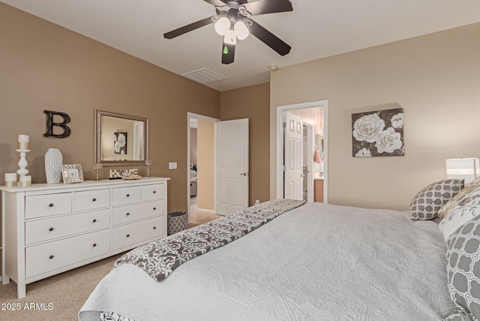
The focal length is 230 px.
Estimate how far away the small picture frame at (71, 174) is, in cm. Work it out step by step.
Edges: (61, 174), (82, 174)
Actual size ≈ 23.2 cm
Size in the image = 82 − 61 = 21 px
Depth = focal length × actual size / size in the image = 230 × 23.2 / 21 = 254.1 cm
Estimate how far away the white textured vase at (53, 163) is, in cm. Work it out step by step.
Edges: (53, 148), (53, 183)
Actual size ≈ 37.9 cm
Size in the image = 183 − 148 = 35 px
Depth = focal length × actual size / size in the image = 230 × 37.9 / 35 = 249.1 cm
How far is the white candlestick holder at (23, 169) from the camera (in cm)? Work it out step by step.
Edges: (20, 149), (20, 185)
Actual size ≈ 34.2 cm
Size in the image = 185 − 149 = 36 px
Depth = focal length × actual size / size in the image = 230 × 34.2 / 36 = 218.5 cm
